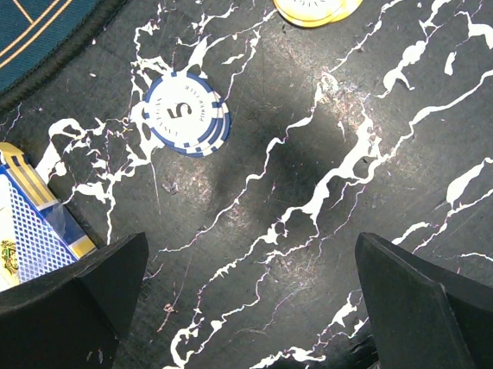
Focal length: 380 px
Input: What distance is there between the blue-white chip at (182, 110) and the yellow chip at (309, 0) in cm?
Output: 8.4 cm
Input: Give your best guess for how wide the blue-white chip at (182, 110) is. Answer in cm.
Output: 4.0 cm
Input: the depth at the yellow chip at (309, 0) in cm?
Output: 18.3 cm
